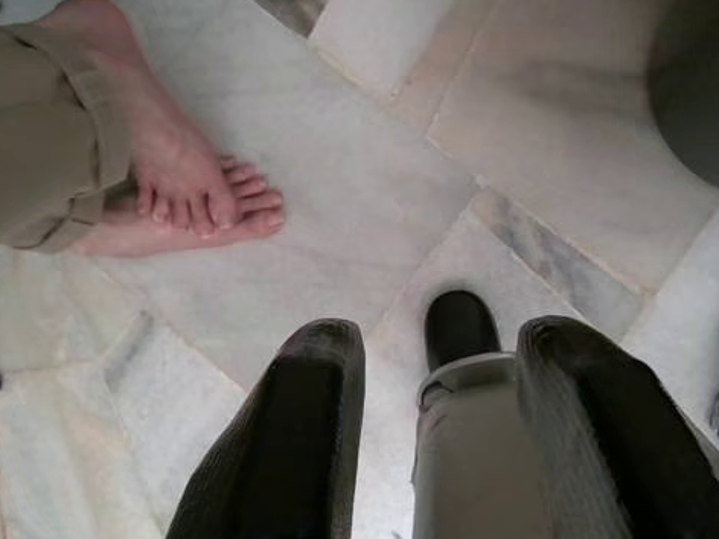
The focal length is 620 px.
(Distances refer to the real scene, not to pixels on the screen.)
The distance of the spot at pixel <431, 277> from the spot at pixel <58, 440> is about 18.6 inches.
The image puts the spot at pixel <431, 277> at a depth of 25.1 inches.
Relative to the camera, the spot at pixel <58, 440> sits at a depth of 28.6 inches.
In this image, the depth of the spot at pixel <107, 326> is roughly 28.0 inches.
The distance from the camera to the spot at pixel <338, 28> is 26.0 inches.
